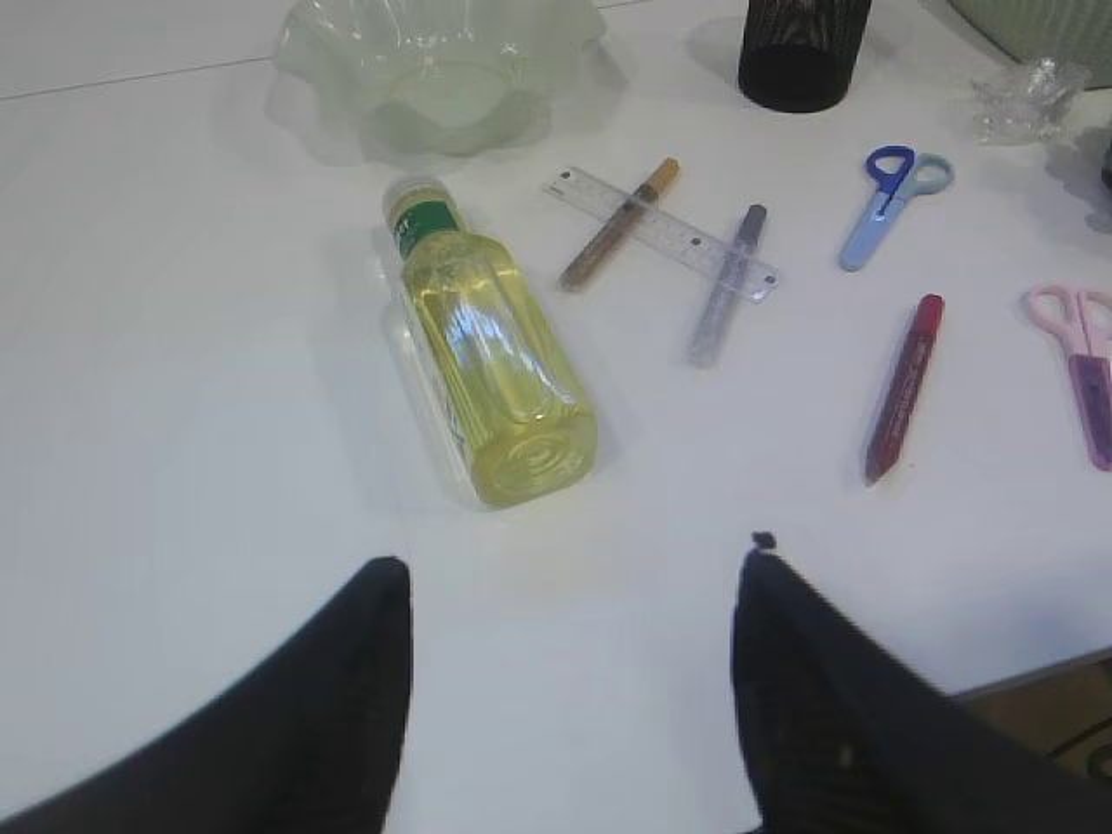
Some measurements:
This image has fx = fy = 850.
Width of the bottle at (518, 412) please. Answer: Approx. 0.057 m
